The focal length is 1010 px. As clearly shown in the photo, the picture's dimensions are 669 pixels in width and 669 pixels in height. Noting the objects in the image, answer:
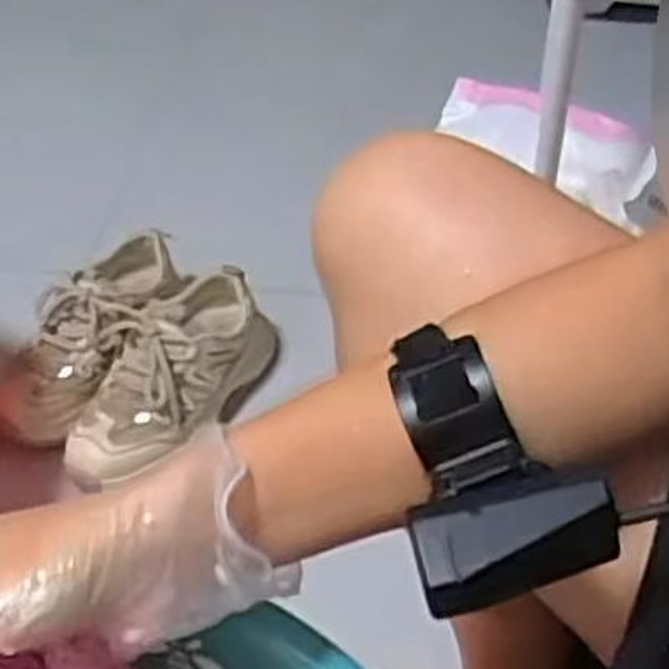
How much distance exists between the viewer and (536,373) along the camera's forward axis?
37.2cm

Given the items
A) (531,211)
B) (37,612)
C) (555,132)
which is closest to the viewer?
(37,612)

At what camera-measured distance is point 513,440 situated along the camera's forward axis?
0.372 m

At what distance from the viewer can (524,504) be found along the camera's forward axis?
0.355 metres

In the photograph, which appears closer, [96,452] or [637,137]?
[637,137]

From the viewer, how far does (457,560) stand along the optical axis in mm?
349

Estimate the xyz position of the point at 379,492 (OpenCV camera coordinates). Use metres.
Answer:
(0.016, 0.055, 0.378)

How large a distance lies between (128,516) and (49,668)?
0.195ft

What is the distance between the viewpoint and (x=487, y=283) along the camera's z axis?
42.9 centimetres

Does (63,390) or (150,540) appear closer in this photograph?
(150,540)

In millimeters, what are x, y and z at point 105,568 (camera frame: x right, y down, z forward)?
(-78, 77, 360)

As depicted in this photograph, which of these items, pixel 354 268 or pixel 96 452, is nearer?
pixel 354 268

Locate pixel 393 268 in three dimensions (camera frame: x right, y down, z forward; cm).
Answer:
(2.6, -3.0, 44.2)

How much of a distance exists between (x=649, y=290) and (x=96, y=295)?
0.678 metres

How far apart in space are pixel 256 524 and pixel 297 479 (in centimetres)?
2.2

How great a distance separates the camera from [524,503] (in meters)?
0.355

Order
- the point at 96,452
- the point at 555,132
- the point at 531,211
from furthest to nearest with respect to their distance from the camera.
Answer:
the point at 96,452, the point at 555,132, the point at 531,211

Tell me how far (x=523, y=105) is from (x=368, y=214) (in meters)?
0.305

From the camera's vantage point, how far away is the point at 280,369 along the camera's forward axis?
1075 mm

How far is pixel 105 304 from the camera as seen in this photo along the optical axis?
95.2cm

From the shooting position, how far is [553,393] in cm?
37.1

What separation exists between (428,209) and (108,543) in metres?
0.190

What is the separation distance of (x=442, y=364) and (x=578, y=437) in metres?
0.054
